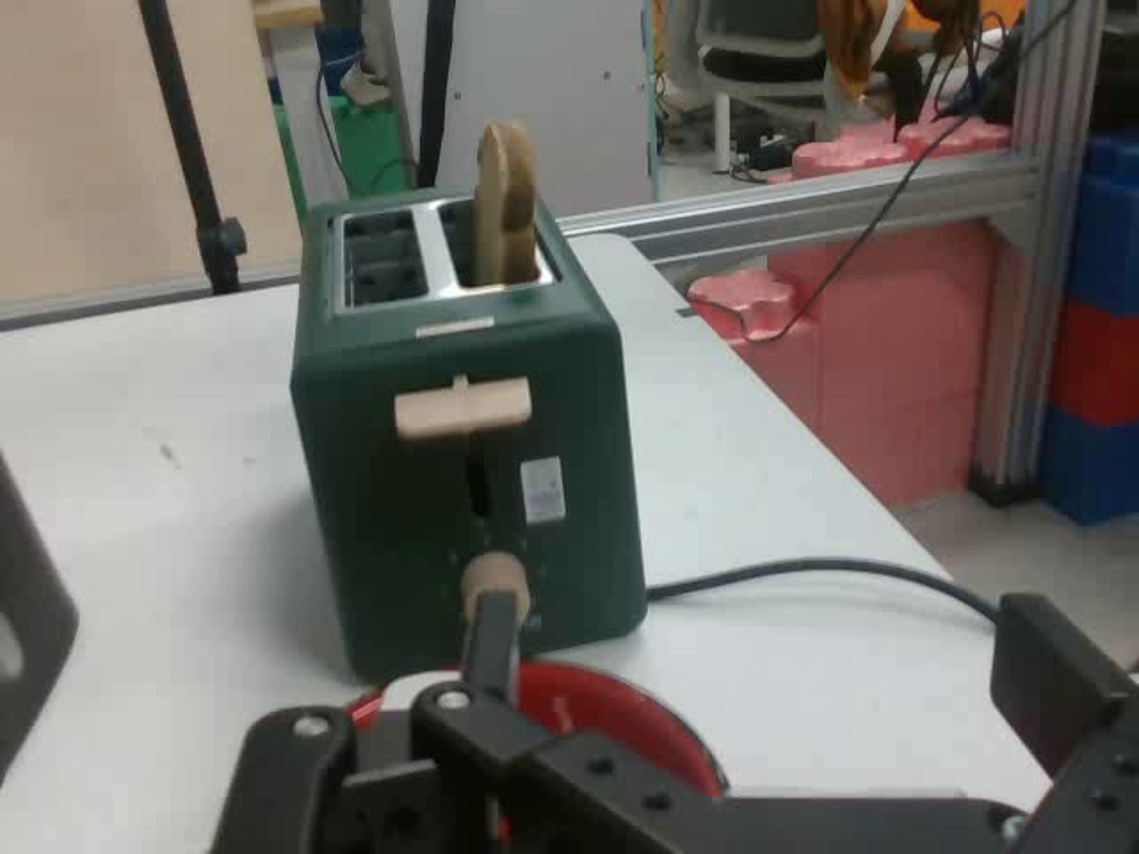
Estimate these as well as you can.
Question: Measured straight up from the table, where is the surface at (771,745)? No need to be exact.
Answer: It's 0 centimetres up.

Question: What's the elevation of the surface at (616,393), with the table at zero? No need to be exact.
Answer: It's 13 centimetres up.

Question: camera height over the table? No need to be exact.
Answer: It's 32 centimetres up.

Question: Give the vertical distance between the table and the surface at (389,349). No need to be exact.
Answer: Its height is 16 centimetres.

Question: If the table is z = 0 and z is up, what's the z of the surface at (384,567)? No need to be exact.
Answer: Its height is 7 centimetres.

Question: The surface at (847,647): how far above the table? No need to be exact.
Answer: It's 0 centimetres up.

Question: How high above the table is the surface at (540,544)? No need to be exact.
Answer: It's 6 centimetres up.

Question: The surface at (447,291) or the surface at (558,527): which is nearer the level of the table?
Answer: It's the surface at (558,527).

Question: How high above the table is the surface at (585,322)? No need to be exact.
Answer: It's 16 centimetres up.

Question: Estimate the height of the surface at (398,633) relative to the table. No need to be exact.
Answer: Its height is 3 centimetres.

